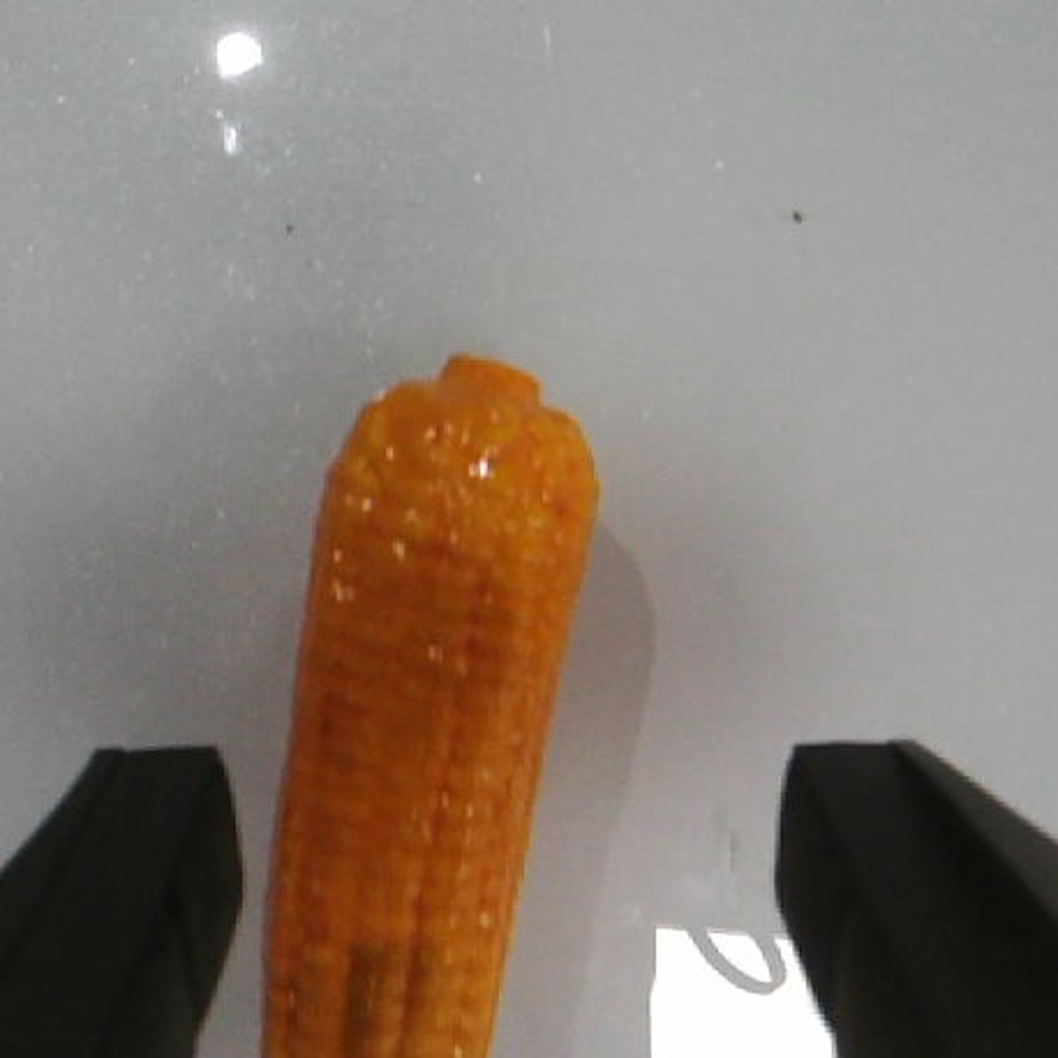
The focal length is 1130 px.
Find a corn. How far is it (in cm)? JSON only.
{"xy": [458, 497], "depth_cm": 17.7}
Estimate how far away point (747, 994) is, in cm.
21.0
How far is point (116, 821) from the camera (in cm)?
9.9
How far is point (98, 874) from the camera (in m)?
0.092
